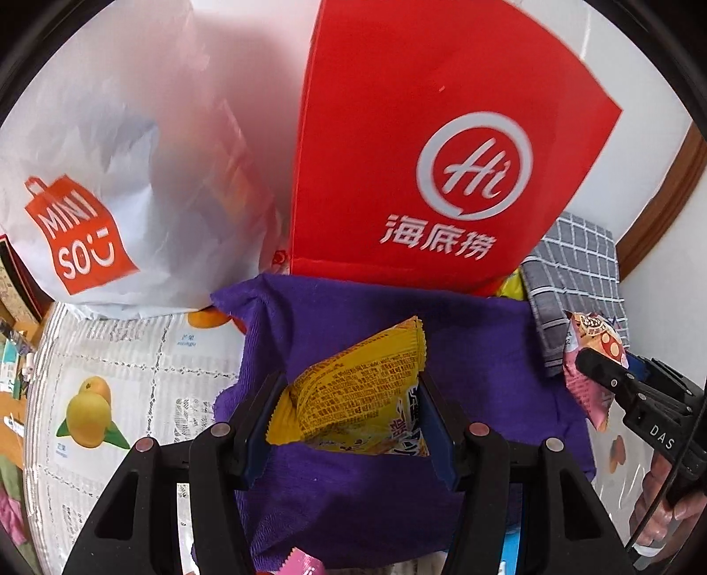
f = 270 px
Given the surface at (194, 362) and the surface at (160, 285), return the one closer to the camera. The surface at (160, 285).
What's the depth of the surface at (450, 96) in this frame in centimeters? 10.3cm.
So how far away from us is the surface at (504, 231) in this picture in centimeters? 19.0cm.
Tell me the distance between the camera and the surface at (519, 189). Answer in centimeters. 15.3cm.
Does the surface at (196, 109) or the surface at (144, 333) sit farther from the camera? The surface at (144, 333).
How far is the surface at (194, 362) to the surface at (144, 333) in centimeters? 6.1cm.
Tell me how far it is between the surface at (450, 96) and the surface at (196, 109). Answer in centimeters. 13.6cm.
